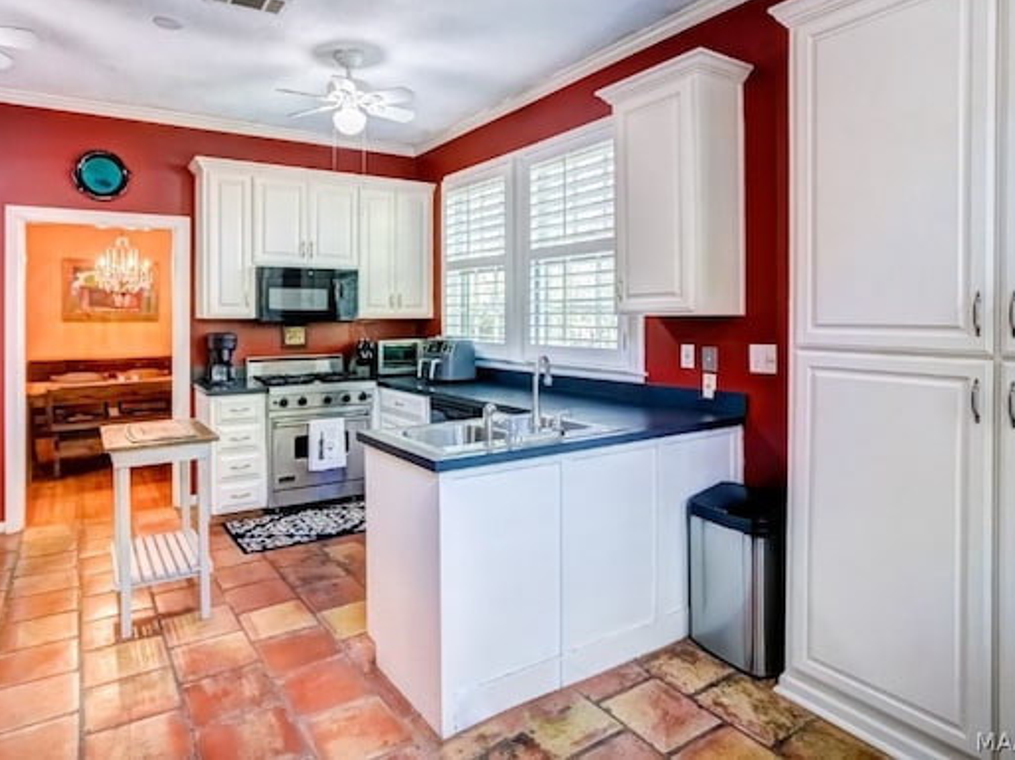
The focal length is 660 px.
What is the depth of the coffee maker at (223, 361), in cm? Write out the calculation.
Opposite edges: (221, 332), (223, 385)
Actual size: about 36.9 cm
Size in the image = sqrt((223 - 221)^2 + (385 - 332)^2) = 53 px
Depth = focal length * actual size / size in the image = 660 * 36.9 / 53 = 459.5 cm
